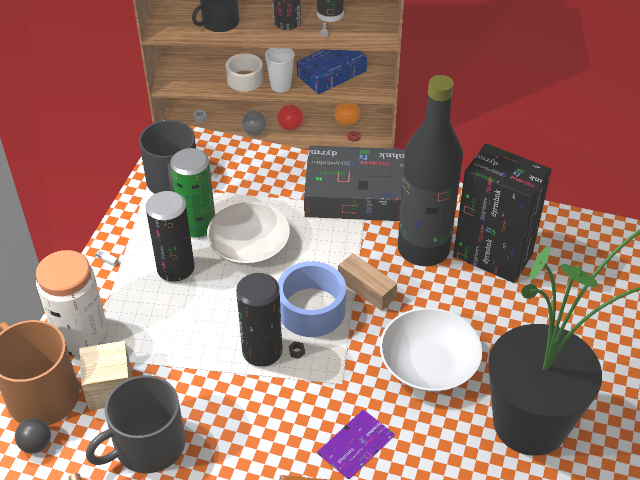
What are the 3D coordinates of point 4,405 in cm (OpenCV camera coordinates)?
(-40.0, 21.0, 132.6)

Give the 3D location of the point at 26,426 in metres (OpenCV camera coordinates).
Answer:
(-0.352, 0.224, 1.256)

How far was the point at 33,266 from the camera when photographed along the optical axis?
2105 millimetres

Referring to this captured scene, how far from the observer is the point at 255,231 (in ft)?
4.987

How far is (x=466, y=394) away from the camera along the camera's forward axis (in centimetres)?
133.5

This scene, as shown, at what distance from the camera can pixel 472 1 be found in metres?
3.169

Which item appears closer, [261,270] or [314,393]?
[314,393]

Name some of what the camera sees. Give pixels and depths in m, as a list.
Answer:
- bottle [430, 181]: 1.356 m
- jar [72, 299]: 1.289 m

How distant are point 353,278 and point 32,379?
1.464 ft

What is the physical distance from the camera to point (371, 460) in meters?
1.272

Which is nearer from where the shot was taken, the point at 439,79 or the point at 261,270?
the point at 439,79

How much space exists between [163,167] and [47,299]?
0.314 meters

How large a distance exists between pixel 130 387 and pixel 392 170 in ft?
1.706

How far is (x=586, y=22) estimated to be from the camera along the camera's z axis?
3.097 m

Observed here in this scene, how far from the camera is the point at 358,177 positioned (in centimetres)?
153.5

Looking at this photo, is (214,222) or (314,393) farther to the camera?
(214,222)

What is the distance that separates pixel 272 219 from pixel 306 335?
0.207 m

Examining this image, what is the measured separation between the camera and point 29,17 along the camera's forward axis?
312.2cm
